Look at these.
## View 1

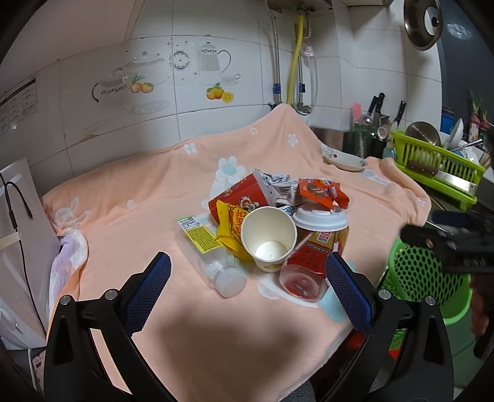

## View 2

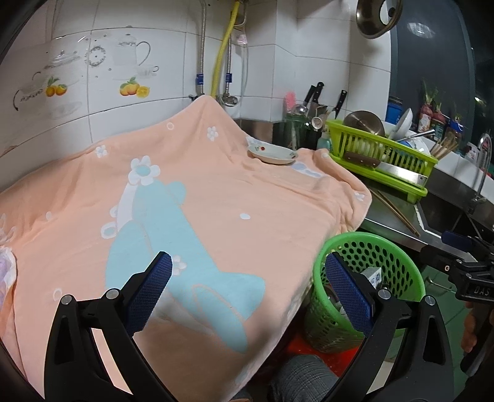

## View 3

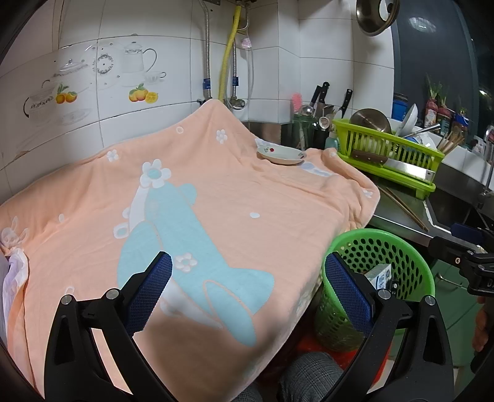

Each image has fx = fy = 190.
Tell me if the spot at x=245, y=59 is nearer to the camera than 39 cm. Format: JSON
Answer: {"result": false}
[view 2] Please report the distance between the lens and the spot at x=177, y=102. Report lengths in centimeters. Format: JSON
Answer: {"result_cm": 54.7}
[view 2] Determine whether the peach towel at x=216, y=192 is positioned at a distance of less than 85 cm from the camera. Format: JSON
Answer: {"result": true}
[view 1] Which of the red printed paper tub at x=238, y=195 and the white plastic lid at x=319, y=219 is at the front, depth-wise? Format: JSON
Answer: {"result": "white plastic lid"}
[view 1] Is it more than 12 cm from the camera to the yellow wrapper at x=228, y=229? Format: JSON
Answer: {"result": true}
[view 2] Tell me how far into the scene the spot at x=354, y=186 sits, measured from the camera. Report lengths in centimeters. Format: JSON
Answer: {"result_cm": 50.6}
